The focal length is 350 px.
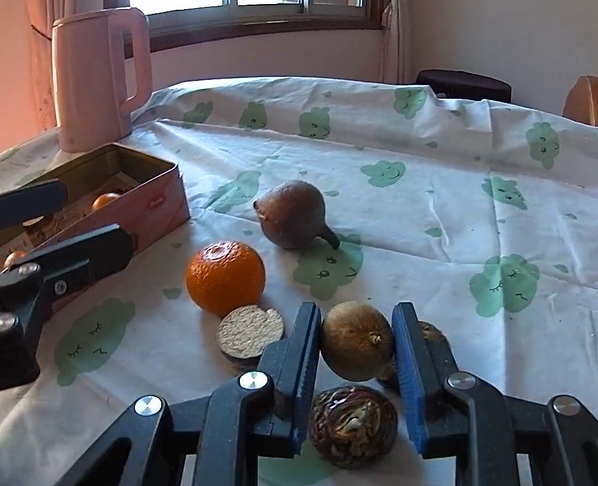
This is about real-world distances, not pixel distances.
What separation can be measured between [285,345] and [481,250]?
18.9 centimetres

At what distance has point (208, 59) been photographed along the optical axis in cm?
130.3

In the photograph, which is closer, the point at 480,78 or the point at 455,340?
the point at 455,340

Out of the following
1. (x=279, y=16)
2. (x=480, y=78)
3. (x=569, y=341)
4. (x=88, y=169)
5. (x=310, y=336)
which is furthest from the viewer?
(x=480, y=78)

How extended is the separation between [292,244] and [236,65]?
144.2 centimetres

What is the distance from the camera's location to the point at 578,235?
0.777ft

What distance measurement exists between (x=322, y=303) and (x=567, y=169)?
332 mm

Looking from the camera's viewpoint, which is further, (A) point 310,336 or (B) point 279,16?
(B) point 279,16

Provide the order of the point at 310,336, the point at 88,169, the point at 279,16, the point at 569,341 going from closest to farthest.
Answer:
the point at 310,336
the point at 569,341
the point at 88,169
the point at 279,16

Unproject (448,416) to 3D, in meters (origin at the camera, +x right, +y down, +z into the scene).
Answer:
(0.032, 0.040, 0.068)

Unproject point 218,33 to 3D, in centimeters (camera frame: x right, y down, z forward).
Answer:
(-37.0, -86.5, 127.4)

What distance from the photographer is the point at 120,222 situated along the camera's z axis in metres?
0.236

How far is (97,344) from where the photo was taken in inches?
7.16

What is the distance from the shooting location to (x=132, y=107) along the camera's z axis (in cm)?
48.0

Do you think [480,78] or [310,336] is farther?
[480,78]

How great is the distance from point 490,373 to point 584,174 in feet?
1.035

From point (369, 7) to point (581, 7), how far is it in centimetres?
143.1

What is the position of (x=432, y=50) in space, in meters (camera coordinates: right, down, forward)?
(0.920, -1.385, 2.122)

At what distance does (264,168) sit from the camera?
1.178ft

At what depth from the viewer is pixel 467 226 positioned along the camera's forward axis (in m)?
0.257

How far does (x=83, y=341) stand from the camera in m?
0.183

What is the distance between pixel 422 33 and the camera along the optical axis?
6.882 ft

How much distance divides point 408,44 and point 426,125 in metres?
2.133
